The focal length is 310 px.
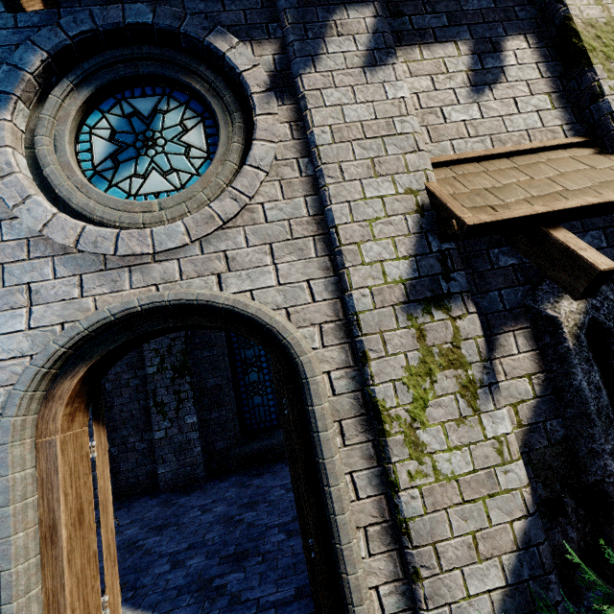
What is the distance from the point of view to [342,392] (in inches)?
93.7

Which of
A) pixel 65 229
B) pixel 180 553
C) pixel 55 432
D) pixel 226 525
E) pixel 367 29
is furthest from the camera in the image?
pixel 226 525

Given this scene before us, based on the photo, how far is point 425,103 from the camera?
10.1 feet

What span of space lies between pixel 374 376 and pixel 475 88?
10.3ft

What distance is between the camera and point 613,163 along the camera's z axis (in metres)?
2.83

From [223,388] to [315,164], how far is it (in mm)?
6107

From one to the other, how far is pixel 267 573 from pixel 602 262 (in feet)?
14.1

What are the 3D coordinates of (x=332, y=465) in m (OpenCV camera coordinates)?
(0.18, 1.11, 2.15)

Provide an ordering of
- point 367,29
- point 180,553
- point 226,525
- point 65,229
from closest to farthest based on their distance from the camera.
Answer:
point 65,229, point 367,29, point 180,553, point 226,525

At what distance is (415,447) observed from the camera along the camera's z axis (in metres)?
2.23

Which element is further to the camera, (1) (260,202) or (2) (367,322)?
(1) (260,202)

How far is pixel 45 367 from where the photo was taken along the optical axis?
2160 mm

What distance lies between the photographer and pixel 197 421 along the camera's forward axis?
727 centimetres

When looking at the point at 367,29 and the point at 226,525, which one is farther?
the point at 226,525

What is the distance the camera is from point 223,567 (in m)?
3.69

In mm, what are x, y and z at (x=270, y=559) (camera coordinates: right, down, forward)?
(-439, 3004, 3648)

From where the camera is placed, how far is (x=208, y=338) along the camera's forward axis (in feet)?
25.8

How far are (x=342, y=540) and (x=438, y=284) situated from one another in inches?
78.3

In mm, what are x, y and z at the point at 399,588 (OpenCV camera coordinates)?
(649, 1974, 2152)

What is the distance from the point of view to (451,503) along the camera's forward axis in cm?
218

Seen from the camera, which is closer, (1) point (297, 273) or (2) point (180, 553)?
(1) point (297, 273)

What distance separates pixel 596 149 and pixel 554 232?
5.17 feet

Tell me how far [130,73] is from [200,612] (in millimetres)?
5303
